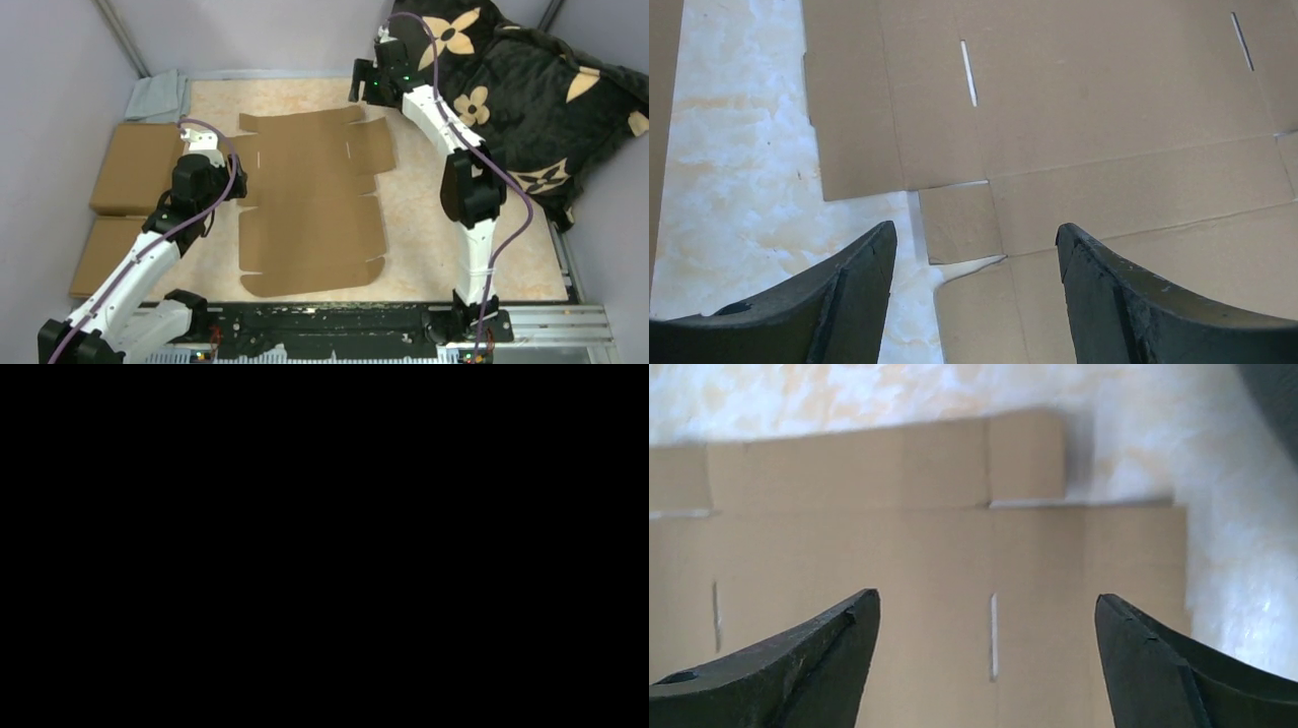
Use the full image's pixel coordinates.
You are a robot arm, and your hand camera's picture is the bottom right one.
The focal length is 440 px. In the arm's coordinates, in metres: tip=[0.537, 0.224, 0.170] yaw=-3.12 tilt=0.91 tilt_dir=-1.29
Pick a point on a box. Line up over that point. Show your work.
Box: at (926, 563)
Going straight down, the gripper lands at: (1055, 574)
Offset right in the image ≈ -0.093 m
Offset up in the image ≈ 0.006 m
Image right, in the arm's axes = (cos(yaw), sin(yaw)) = (cos(-3.12), sin(-3.12)) = (-1.000, -0.022)
Image up, in the arm's axes = (-sin(yaw), cos(yaw)) = (0.022, -1.000)
Move = offset right × image right + offset up × image up = -0.093 × (-1.000, -0.022) + 0.006 × (0.022, -1.000) = (0.093, -0.004) m
Goal = tip + move = (0.537, 0.224) + (0.093, -0.004) = (0.630, 0.220) m
Length of the move = √(0.093² + (-0.004)²) = 0.093 m
Lined up to begin with (within 0.02 m)? 0.093 ≥ 0.02, so no
